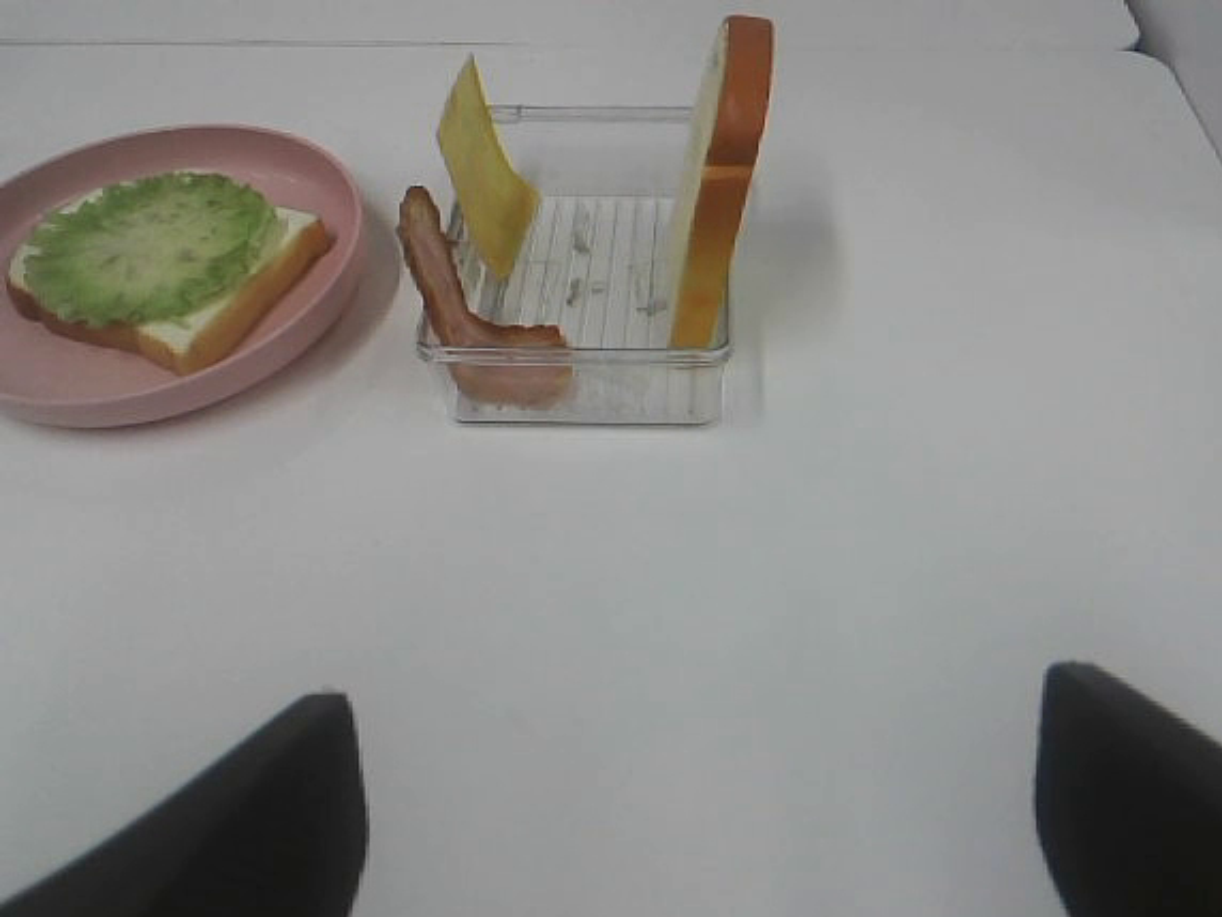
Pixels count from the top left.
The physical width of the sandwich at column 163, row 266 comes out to 125 millimetres.
